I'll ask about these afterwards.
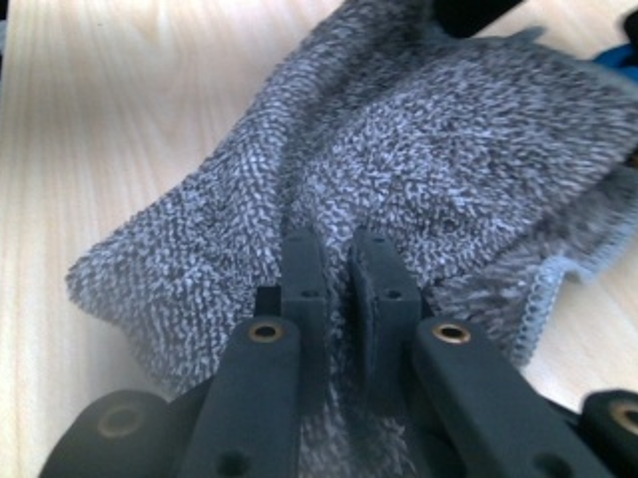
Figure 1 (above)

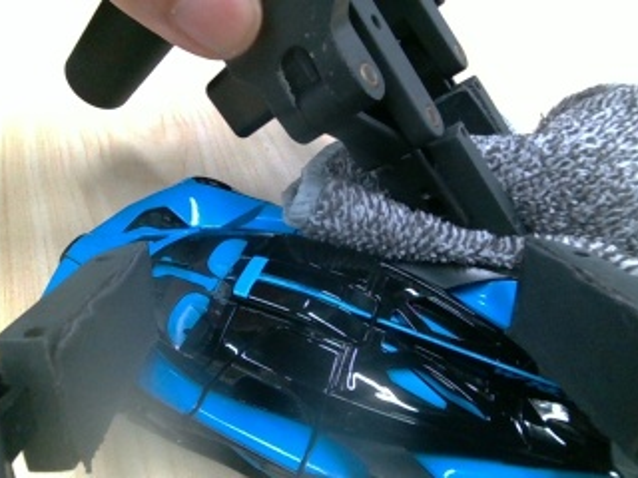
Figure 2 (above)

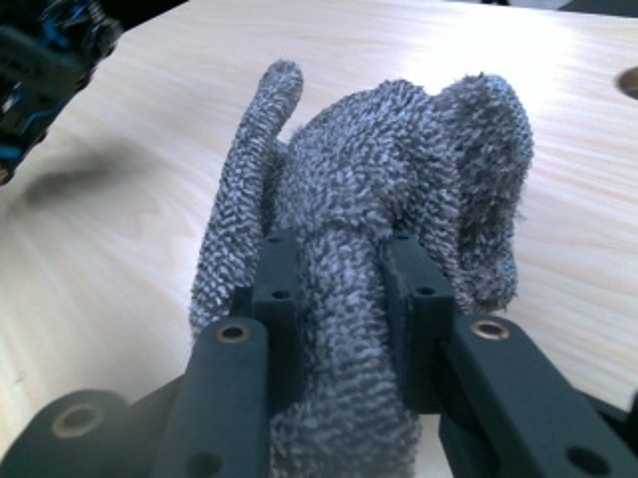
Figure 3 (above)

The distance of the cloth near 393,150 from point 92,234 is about 22.9 cm.
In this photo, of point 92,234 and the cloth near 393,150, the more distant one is point 92,234.
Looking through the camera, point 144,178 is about 29.6 cm away.
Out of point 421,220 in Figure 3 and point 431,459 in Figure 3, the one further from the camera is point 431,459 in Figure 3.
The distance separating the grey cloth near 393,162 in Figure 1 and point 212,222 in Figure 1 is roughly 5.5 cm.
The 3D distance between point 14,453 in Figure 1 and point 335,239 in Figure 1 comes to 10.4 cm.
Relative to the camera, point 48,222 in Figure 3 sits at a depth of 28.1 cm.
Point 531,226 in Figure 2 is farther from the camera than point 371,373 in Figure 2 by 2.9 cm.
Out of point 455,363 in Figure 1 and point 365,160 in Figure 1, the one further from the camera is point 365,160 in Figure 1.
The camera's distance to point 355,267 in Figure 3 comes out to 8.7 cm.
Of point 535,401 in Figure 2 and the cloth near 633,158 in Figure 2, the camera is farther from the cloth near 633,158 in Figure 2.
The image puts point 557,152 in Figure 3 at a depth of 24.0 cm.
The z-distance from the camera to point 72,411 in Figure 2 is 6.0 cm.
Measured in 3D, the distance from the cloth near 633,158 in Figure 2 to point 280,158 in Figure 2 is 11.5 cm.
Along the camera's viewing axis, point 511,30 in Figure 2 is 25.4 cm out.
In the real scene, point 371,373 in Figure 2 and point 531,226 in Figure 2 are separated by 6.0 cm, point to point.
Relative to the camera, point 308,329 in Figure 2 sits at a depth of 8.7 cm.
